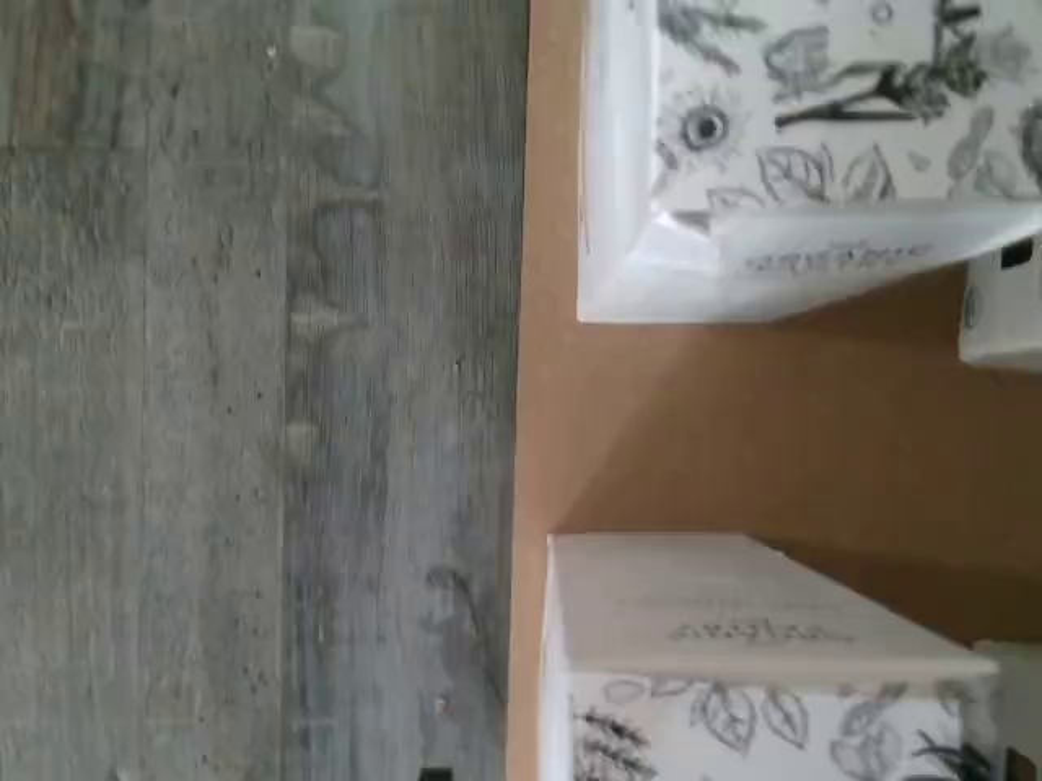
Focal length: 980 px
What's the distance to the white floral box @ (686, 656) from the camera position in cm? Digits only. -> 15.0
